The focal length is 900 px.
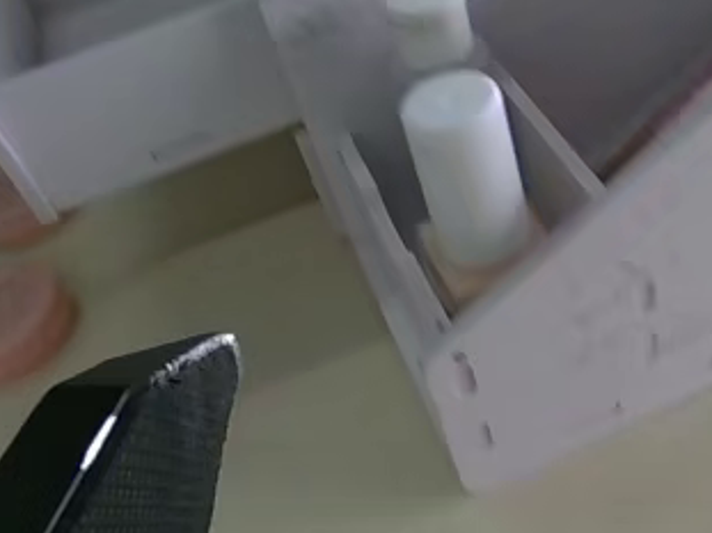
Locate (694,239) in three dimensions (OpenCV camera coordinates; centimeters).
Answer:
(8.9, -0.7, 22.9)

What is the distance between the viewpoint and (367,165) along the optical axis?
32.1 centimetres

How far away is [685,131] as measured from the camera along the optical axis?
20.6cm

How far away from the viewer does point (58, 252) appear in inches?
16.17

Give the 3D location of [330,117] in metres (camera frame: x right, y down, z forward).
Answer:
(-0.008, -0.050, 0.308)

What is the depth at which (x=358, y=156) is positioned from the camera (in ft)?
0.979

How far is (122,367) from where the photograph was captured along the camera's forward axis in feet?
0.268

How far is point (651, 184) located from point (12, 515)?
0.180m

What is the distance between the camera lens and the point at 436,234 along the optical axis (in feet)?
0.809

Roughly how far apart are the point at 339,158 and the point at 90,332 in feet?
0.422

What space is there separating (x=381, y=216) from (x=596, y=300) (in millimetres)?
79

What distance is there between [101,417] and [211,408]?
1.9 centimetres

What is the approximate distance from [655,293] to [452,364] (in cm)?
6.0

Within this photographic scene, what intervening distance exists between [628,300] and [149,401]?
185mm

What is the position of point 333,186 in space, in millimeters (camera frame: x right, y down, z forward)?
(-8, -28, 326)

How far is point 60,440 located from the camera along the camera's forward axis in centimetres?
7.1

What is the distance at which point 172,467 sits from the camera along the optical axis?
82 millimetres

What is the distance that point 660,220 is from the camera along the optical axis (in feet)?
0.727
